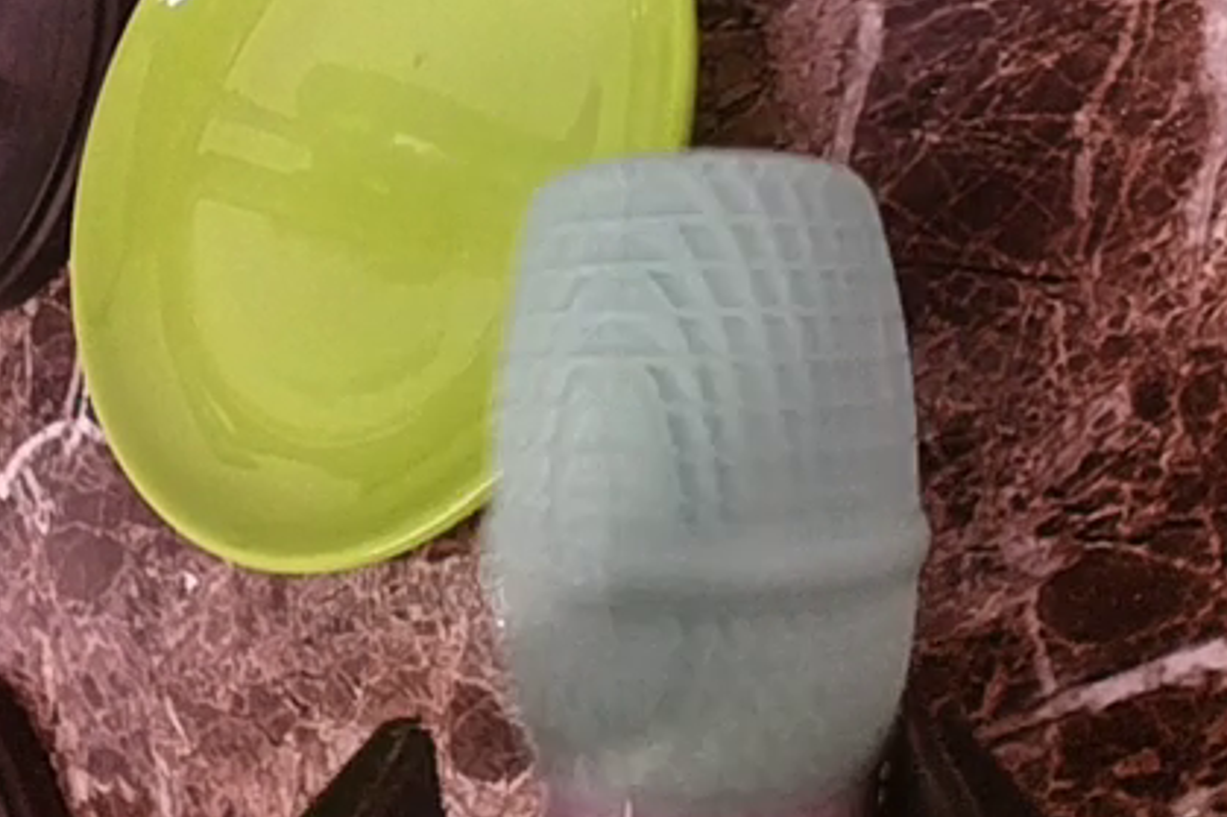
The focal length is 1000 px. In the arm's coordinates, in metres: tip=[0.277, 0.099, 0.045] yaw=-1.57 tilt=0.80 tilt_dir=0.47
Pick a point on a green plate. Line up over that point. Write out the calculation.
Green plate: pixel (429, 10)
Going straight down, the gripper lands at: (666, 768)
Offset right in the picture ≈ -0.062 m
Offset up in the picture ≈ 0.115 m
Picture right, in the arm's axes = (cos(yaw), sin(yaw)) = (cos(-1.57), sin(-1.57)) = (0.001, -1.000)
Picture up, in the arm's axes = (-sin(yaw), cos(yaw)) = (1.000, 0.001)
Move = offset right × picture right + offset up × picture up = -0.062 × (0.001, -1.000) + 0.115 × (1.000, 0.001) = (0.115, 0.062) m
Goal = tip + move = (0.277, 0.099) + (0.115, 0.062) = (0.392, 0.161) m
Length of the move = √(0.115² + 0.062²) = 0.131 m
Already lined up (within 0.02 m)? 0.131 ≥ 0.02, so no
